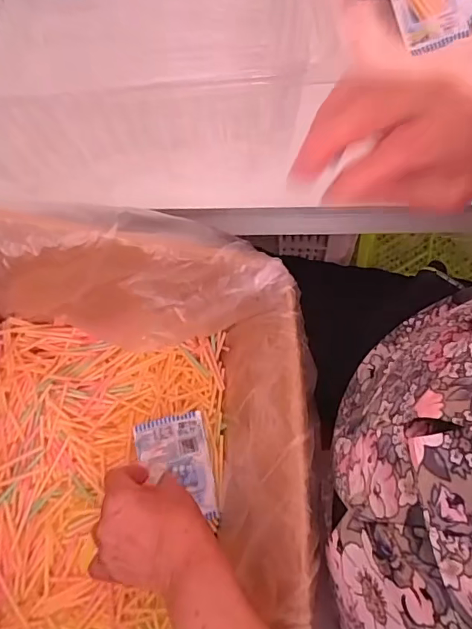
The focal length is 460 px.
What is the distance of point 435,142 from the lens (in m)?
0.22

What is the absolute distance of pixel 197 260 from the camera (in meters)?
0.37

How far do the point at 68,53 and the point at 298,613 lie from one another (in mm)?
546

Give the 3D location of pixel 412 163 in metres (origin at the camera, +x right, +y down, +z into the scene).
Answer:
(0.088, -0.076, 0.224)

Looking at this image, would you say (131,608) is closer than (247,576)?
No

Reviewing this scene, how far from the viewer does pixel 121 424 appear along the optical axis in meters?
0.50

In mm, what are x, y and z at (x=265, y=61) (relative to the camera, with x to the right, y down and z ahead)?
(32, -275, 478)

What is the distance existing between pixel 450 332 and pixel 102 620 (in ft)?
1.29

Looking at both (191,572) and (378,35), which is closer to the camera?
(191,572)

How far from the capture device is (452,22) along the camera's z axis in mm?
451

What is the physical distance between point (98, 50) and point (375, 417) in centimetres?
47.7

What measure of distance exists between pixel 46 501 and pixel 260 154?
0.38 metres

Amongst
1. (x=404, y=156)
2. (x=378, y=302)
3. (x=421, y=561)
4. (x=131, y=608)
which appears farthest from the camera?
(x=378, y=302)

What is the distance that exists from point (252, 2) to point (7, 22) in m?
0.28

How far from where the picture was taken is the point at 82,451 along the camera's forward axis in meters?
0.48

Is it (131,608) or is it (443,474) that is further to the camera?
(131,608)

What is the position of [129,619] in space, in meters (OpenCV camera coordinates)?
(-0.096, 0.273, 0.443)

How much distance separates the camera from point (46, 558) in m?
0.45

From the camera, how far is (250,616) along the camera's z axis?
1.001ft

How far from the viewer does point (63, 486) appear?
0.47 meters

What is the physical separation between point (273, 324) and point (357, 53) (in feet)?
1.03

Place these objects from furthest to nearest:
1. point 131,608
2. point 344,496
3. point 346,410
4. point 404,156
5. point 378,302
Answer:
point 378,302 > point 131,608 > point 346,410 > point 344,496 > point 404,156

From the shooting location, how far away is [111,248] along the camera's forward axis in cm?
35.7
